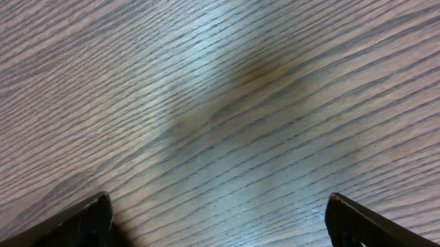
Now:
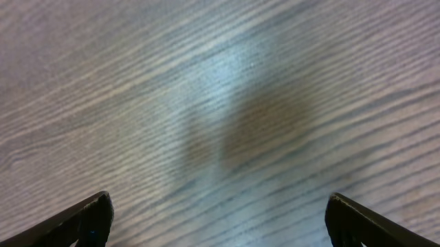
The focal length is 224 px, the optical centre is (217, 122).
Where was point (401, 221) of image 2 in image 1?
[389, 163]
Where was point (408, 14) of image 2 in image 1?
out of view
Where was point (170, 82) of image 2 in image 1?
[136, 14]
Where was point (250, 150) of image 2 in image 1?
[232, 92]
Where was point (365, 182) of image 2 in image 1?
[355, 123]
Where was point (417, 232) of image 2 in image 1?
[404, 172]
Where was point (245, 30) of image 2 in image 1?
out of view
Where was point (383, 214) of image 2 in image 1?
[372, 156]
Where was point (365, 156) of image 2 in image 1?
[357, 94]
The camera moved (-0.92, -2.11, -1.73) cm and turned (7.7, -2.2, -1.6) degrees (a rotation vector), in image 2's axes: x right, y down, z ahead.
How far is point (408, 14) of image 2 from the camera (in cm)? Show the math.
In image 1: out of view, so can't triangulate
Depth ≈ 14.7 cm
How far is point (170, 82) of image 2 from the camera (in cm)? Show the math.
In image 1: (136, 14)
Lens distortion: small
Corrected for the turn = (136, 14) rotated by (-7.7, 2.2, 1.6) degrees = (152, 48)
Shift in y = 48 - 82 = -34 px
Pixels from centre = 48 - 122 = -74 px
Depth = (focal length * move down - pixels from centre * move ahead) / shift = (224 * (-2.11) - (-74) * (-1.73)) / (-34) = (-472.64 - 128.02) / (-34) = -600.66 / (-34) = 17.7 cm
